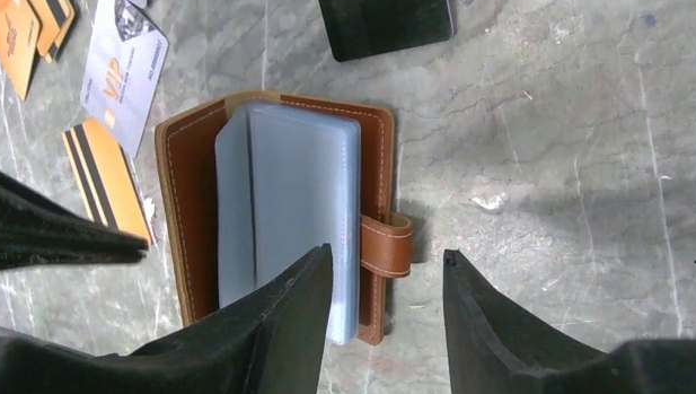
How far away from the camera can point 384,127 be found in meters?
0.186

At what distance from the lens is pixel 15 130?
410 mm

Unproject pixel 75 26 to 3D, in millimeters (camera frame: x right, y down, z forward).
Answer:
(-163, -103, 314)

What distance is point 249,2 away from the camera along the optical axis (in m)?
0.218

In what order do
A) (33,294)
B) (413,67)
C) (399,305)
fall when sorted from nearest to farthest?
(413,67), (399,305), (33,294)

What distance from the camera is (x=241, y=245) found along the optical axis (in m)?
0.205

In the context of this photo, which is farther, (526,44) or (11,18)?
(11,18)

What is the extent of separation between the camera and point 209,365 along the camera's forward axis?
62mm

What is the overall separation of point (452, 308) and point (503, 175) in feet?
0.240

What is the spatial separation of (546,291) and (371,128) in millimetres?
88

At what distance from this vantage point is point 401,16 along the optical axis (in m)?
0.170

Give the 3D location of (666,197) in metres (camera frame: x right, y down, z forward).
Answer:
(0.093, 0.000, 0.134)

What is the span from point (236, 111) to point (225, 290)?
72 millimetres

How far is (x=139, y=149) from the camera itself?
307 mm

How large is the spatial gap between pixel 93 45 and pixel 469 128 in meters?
0.236

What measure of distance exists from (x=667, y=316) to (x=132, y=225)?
0.306 m

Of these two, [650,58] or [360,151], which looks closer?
[650,58]

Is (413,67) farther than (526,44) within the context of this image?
Yes

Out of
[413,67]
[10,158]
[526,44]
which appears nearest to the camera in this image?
[526,44]

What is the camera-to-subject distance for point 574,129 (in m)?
0.145

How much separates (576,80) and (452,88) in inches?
1.66

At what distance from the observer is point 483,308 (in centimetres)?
9.2

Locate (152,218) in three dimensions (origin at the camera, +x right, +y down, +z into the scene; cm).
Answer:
(-11.9, 1.3, 31.8)
